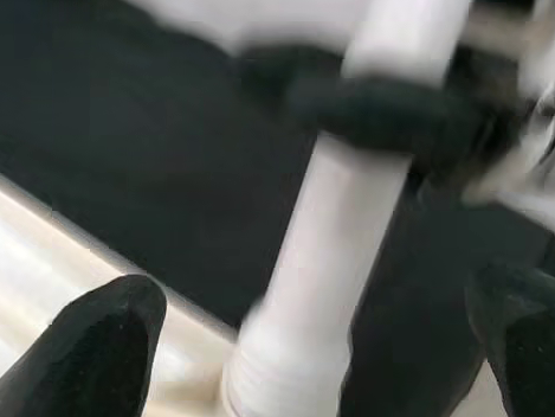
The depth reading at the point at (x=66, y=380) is 6.5 centimetres.
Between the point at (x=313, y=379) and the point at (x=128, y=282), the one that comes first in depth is the point at (x=128, y=282).
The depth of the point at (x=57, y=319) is 7.6 centimetres.
